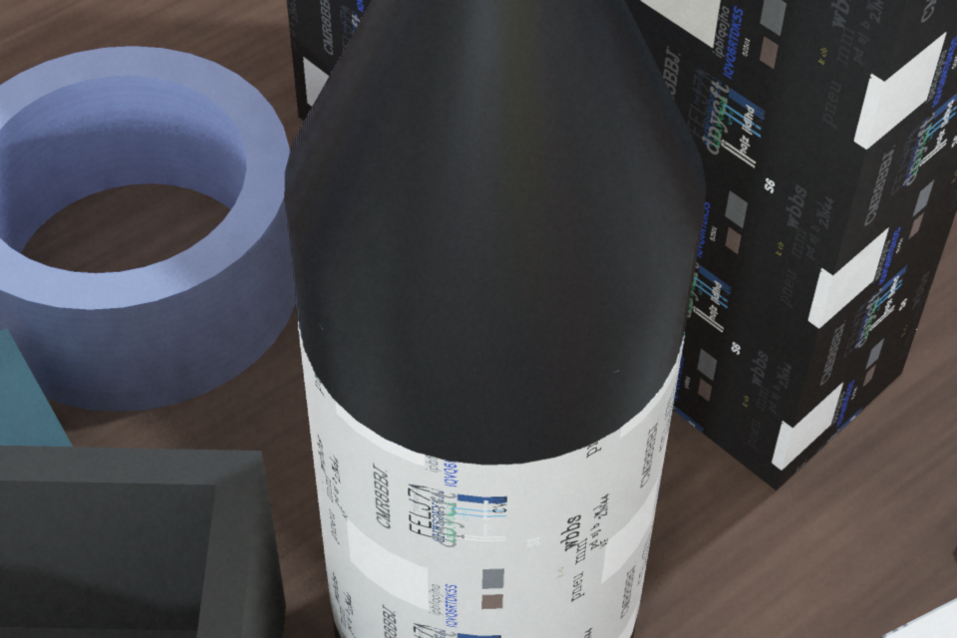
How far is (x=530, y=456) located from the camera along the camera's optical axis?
1.069 ft

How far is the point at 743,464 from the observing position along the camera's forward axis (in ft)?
1.656

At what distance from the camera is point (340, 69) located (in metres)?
0.301

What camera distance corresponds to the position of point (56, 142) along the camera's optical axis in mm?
541

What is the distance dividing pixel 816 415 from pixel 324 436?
180 mm

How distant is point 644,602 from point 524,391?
18.5cm

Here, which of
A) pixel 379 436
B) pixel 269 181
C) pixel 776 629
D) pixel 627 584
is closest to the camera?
pixel 379 436

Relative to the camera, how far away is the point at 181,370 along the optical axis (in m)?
0.506

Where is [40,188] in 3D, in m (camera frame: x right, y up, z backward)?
(-0.135, 0.040, -0.548)

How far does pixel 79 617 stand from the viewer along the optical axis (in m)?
0.464

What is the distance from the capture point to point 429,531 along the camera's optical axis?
34.9cm

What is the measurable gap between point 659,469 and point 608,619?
4.4 centimetres

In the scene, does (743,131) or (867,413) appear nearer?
(743,131)

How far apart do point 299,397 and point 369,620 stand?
0.439ft

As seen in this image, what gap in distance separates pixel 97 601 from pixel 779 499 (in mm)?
188

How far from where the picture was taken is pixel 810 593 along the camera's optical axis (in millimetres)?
481

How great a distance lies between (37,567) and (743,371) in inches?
7.47

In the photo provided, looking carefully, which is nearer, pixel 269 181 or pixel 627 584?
pixel 627 584

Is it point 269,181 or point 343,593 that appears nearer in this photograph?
point 343,593

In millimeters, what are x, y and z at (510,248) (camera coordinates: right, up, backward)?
(5, 11, -290)

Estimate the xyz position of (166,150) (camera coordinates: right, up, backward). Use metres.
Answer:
(-0.097, 0.053, -0.556)

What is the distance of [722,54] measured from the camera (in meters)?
0.407

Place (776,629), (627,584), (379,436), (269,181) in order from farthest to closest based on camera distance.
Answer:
(269,181), (776,629), (627,584), (379,436)
